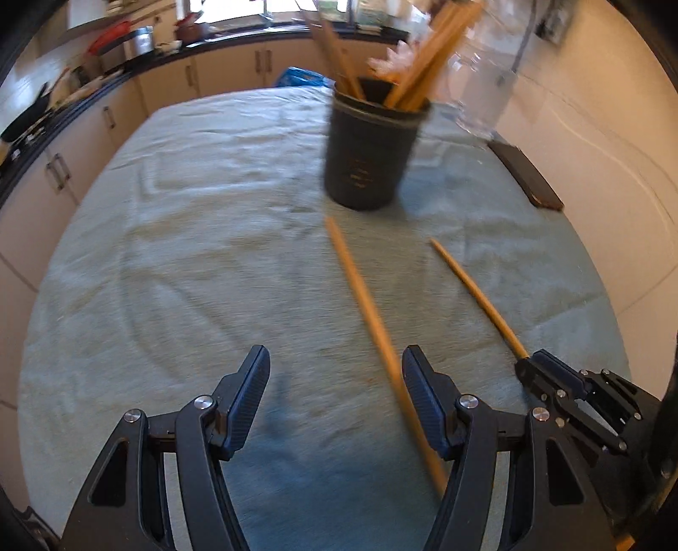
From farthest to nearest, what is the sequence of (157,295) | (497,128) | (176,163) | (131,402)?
1. (497,128)
2. (176,163)
3. (157,295)
4. (131,402)

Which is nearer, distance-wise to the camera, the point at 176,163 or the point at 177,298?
the point at 177,298

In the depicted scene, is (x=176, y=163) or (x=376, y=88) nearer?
(x=376, y=88)

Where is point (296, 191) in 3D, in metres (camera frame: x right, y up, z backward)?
(-0.037, 0.084, -0.230)

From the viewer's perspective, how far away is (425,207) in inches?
9.29

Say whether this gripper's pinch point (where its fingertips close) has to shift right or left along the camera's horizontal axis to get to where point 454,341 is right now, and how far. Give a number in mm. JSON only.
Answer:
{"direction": "right", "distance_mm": 83}

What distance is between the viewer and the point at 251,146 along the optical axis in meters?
0.27

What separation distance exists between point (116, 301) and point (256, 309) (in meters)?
0.13

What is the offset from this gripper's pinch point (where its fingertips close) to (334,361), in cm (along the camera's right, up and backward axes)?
(-0.1, -1.4, -2.4)

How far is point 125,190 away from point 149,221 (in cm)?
9.4

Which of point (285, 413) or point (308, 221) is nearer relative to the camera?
point (285, 413)

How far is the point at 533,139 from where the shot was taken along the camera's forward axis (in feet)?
1.34

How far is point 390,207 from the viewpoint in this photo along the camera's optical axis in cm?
23.0

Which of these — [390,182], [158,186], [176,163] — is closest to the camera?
[390,182]

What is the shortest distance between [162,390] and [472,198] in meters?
0.34

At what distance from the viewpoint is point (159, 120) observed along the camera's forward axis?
33.0cm

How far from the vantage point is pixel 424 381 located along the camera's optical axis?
9.0cm

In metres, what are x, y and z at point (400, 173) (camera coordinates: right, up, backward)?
(0.052, 0.090, -0.198)

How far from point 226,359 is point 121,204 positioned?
0.23 m

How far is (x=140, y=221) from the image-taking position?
199 millimetres

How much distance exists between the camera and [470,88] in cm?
31.3

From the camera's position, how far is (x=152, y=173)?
24.1cm

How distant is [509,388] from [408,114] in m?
0.20

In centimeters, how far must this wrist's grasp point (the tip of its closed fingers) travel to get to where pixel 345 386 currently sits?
3.2

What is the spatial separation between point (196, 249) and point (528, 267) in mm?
309

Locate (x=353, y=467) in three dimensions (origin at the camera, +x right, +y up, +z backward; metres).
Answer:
(0.010, -0.105, -0.121)

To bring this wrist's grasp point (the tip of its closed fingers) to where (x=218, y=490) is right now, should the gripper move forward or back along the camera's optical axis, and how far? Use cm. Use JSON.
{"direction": "back", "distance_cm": 8.7}
